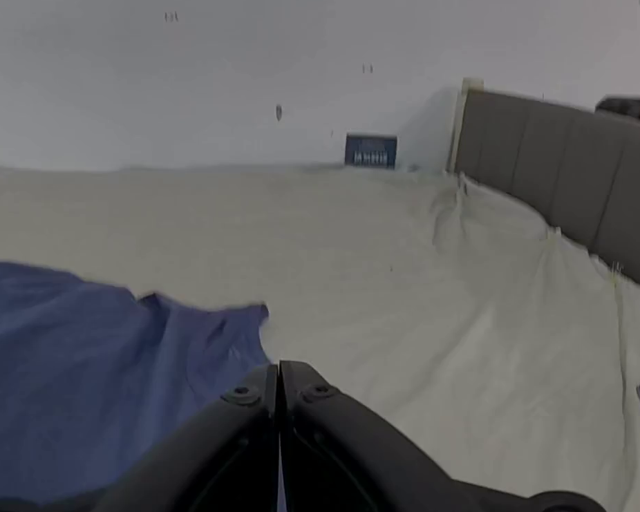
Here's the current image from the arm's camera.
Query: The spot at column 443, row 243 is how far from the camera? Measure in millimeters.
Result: Approx. 723 millimeters.
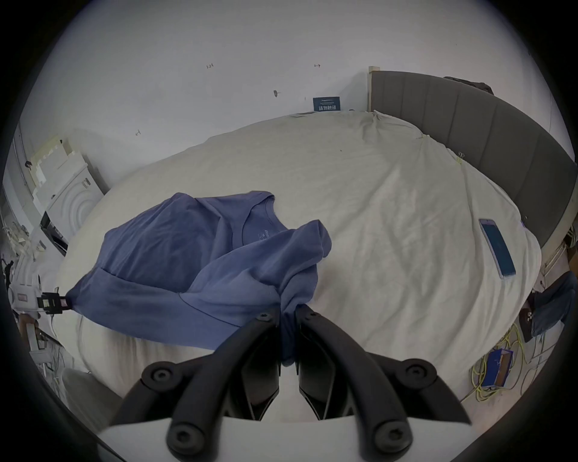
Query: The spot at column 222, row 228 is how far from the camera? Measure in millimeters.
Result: Approx. 289 millimeters.
